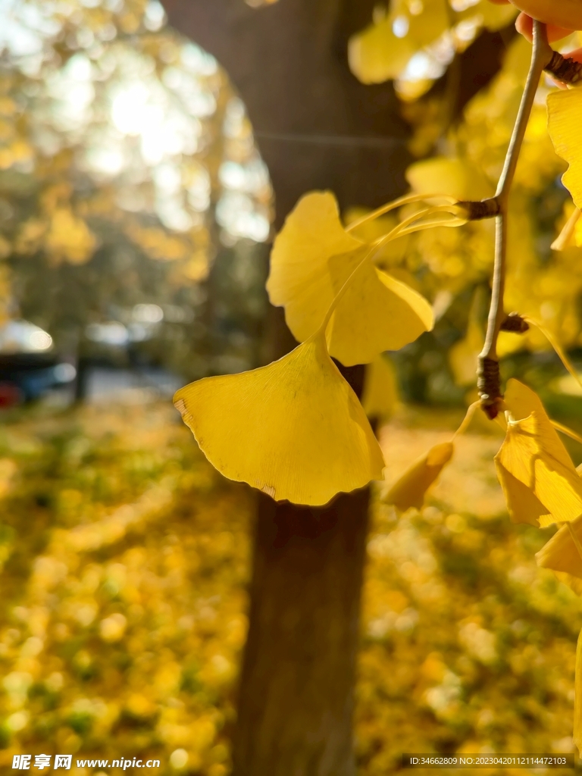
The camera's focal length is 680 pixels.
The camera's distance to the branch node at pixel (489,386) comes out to 20.0cm.
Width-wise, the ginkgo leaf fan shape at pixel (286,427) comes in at 6.4cm.
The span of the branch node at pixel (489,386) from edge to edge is 0.7cm.
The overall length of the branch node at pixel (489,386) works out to 1.9cm.
